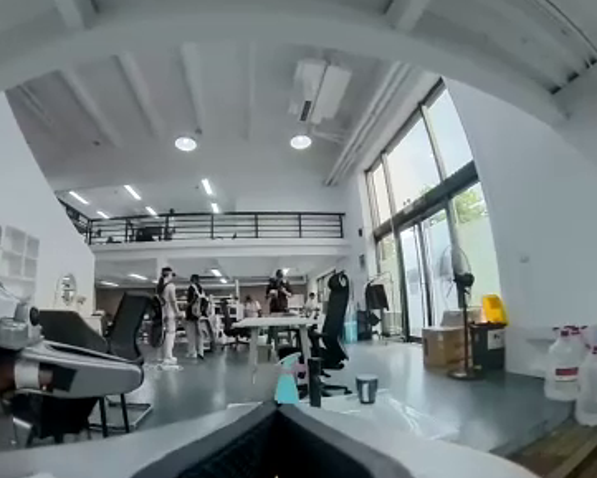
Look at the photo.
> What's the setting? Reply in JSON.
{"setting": "large indoor workspace with a mezzanine"}
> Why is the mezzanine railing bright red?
The mezzanine railing isn't red; it's dark, close to black.
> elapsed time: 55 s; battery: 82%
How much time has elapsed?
55 seconds have elapsed.
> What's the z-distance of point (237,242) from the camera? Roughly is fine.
About 6.4 meters.
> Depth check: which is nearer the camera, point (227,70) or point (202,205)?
Point (227,70).
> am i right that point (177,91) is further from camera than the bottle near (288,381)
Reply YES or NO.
YES.
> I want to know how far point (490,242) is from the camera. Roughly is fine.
About 3.0 meters.
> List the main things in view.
People, office chairs, tables, spray bottle, cup, standing fan, cardboard box, clear jugs, tall windows, ceiling lights
